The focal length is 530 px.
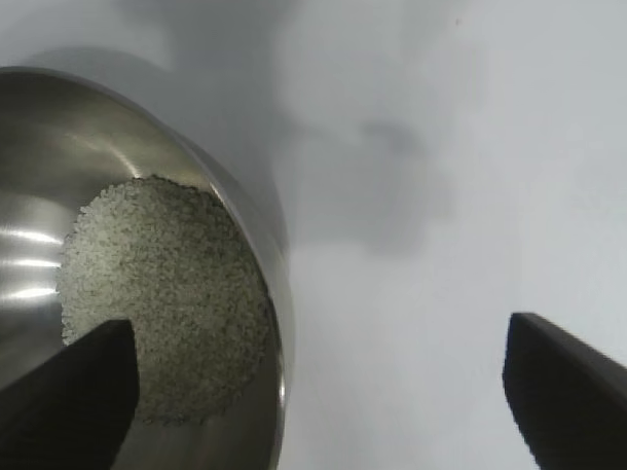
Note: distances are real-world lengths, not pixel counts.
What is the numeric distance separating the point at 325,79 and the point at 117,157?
0.333 ft

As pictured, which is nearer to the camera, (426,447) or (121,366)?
(121,366)

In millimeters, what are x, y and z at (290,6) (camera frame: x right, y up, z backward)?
(-10, 102, -235)

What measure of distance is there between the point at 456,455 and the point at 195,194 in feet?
0.535

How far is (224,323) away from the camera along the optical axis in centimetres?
24.4

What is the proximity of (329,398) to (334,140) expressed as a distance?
0.118 m

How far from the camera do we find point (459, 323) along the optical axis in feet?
0.750

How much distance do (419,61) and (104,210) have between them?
6.32 inches

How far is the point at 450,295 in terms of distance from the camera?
0.229m

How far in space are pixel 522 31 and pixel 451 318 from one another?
122 mm

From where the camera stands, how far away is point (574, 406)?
95mm

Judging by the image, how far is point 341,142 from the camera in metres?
0.234

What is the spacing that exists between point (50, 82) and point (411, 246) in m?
0.152

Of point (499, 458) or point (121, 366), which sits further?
point (499, 458)

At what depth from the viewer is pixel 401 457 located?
0.784 feet

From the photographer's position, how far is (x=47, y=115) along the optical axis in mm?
203

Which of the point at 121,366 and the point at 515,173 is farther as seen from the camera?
the point at 515,173

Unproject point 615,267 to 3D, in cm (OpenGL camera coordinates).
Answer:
(12.0, -1.3, -21.3)

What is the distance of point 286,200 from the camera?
24.2cm

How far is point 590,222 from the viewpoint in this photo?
21.4 centimetres

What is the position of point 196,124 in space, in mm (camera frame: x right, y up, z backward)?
(-55, 52, -249)
